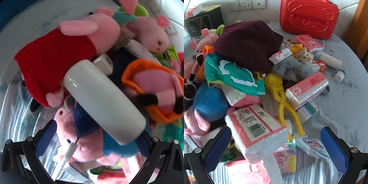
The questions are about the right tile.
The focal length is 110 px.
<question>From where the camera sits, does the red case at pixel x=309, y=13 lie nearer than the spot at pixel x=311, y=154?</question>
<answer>No</answer>
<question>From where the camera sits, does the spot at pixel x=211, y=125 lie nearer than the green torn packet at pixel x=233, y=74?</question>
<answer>No</answer>
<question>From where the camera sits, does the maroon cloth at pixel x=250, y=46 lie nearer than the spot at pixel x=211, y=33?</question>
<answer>Yes</answer>
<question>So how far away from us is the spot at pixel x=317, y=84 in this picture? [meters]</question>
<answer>0.236 meters, roughly.</answer>
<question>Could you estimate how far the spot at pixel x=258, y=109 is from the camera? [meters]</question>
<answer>I'd say 0.217 meters.</answer>
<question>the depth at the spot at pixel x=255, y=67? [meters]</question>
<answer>0.230 meters or so.</answer>
